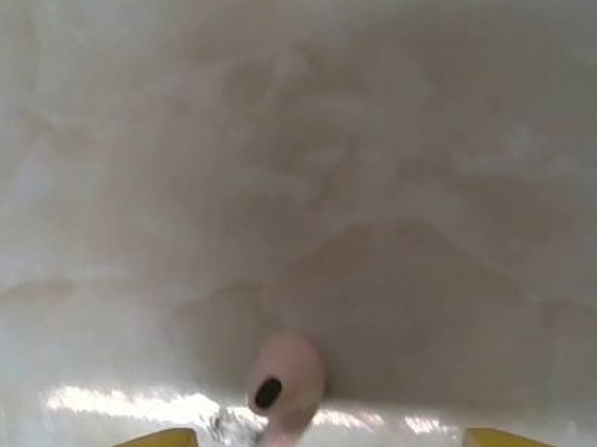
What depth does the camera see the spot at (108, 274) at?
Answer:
11.2cm
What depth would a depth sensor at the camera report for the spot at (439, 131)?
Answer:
9.9cm
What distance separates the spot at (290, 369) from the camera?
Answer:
10.0cm
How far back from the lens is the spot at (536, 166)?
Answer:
9.8cm
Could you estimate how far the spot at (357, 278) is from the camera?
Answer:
10.5cm
